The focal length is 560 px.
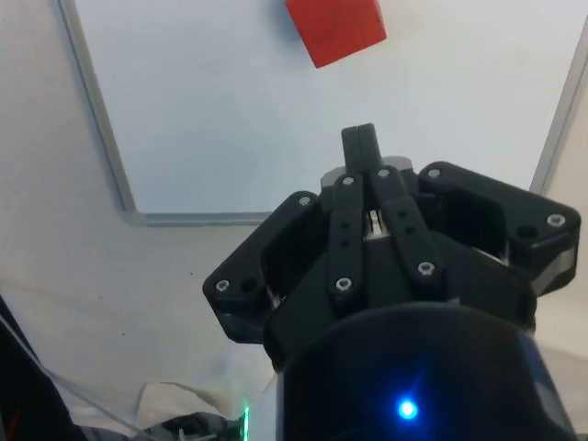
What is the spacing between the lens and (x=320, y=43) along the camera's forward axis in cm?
35.4

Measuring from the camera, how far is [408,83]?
0.438 meters

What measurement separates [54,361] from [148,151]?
385 mm

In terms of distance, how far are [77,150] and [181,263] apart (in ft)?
0.534

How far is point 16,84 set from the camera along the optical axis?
1.456 feet

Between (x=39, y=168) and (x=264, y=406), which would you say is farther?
(x=264, y=406)

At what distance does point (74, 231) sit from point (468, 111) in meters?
0.387

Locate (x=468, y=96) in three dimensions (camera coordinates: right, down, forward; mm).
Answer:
(137, -106, 447)

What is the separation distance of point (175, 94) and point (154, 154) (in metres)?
0.066

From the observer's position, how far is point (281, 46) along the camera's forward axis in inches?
16.37

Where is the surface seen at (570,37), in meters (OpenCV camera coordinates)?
(0.200, -0.141, 0.411)

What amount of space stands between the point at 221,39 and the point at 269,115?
2.88 inches

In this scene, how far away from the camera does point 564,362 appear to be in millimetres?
688

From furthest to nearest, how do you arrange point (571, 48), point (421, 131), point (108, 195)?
point (108, 195) > point (421, 131) > point (571, 48)

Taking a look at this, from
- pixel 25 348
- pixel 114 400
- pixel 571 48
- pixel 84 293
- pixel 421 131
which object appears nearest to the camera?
pixel 571 48

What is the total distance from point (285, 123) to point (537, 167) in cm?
22.8

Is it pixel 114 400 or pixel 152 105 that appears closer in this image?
pixel 152 105

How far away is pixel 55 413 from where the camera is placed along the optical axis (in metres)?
0.823

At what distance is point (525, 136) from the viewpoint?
0.474 metres

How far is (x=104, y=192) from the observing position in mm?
524

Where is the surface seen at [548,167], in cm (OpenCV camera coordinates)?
(22.4, -5.5, 49.9)

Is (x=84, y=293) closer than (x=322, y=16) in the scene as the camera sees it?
No

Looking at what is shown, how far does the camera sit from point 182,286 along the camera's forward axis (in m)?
0.620
